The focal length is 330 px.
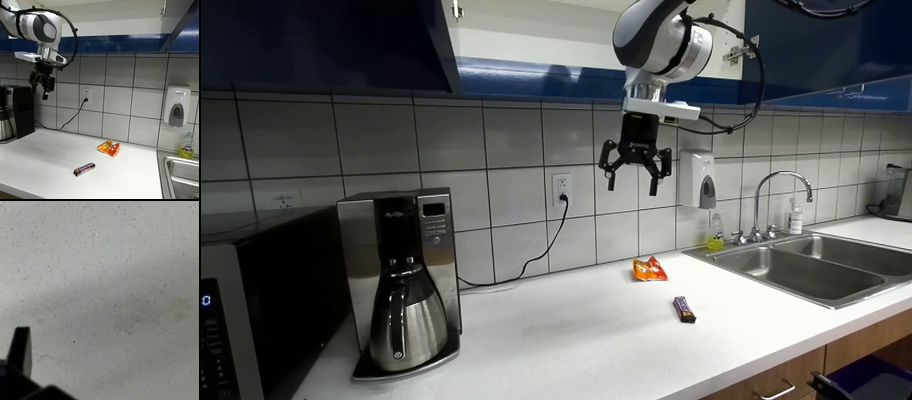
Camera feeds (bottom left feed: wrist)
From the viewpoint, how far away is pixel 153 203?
52.1 cm

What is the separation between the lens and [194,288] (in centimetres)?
57.7

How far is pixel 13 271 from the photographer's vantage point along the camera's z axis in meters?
0.480

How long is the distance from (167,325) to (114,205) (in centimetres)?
22.1

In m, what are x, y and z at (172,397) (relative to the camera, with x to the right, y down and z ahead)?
(0.129, 0.175, 0.617)

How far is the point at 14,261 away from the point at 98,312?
0.157 meters

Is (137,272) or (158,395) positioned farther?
(158,395)

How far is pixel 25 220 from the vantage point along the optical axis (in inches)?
18.48

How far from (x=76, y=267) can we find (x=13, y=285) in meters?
0.101

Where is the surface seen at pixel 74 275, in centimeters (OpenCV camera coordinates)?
(-3.9, -3.8, 51.0)

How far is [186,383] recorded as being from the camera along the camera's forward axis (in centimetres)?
61.9

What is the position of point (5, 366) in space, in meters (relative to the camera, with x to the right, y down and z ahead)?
(-0.033, 0.023, 0.114)

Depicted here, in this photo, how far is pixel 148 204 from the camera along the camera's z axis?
519 mm

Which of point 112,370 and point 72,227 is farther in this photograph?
point 112,370

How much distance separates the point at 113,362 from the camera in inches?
22.23

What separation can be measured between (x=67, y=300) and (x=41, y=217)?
132 mm

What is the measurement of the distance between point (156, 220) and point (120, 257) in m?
0.079

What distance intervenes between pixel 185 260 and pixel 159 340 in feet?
0.464

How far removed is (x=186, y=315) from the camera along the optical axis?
58.4 cm

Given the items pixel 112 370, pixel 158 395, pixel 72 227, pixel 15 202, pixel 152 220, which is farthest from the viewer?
pixel 158 395

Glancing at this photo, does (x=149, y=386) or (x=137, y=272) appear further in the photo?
(x=149, y=386)

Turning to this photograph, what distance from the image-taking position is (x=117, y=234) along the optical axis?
51.6cm

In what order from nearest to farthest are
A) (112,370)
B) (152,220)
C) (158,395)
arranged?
(152,220)
(112,370)
(158,395)
